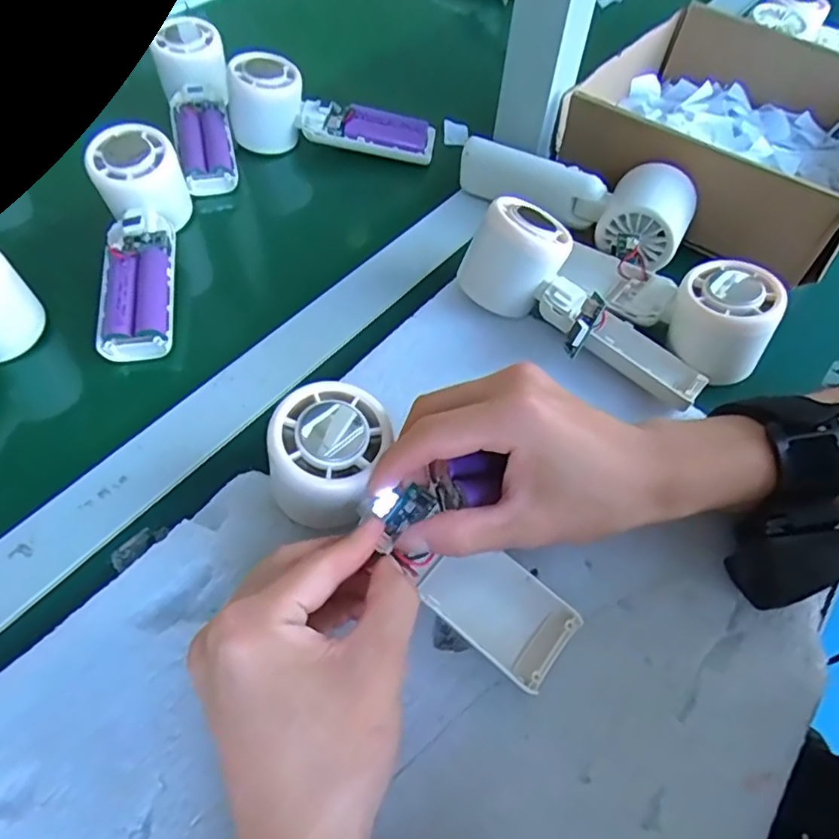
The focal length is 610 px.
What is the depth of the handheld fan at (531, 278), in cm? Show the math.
Opposite edges: (463, 255), (707, 385)
Physical size ≈ 16.7 cm
Size in the image = √((707 - 463)² + (385 - 255)²) = 276 px
Distance from the camera = focal length × physical size / size in the image = 610 × 16.7 / 276 = 36.9 cm
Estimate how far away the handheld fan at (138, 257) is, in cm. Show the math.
Opposite edges: (135, 122), (148, 360)
Physical size ≈ 15.7 cm
Size in the image = √((148 - 135)² + (360 - 122)²) = 238 px
Distance from the camera = focal length × physical size / size in the image = 610 × 15.7 / 238 = 40.2 cm
